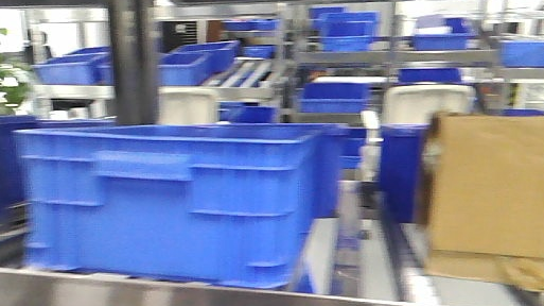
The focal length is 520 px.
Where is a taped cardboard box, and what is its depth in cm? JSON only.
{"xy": [497, 192], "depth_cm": 52.2}
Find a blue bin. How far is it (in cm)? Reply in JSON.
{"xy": [403, 139], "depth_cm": 87.9}
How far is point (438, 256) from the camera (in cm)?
51.6
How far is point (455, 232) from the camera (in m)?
0.520
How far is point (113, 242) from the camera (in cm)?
53.5
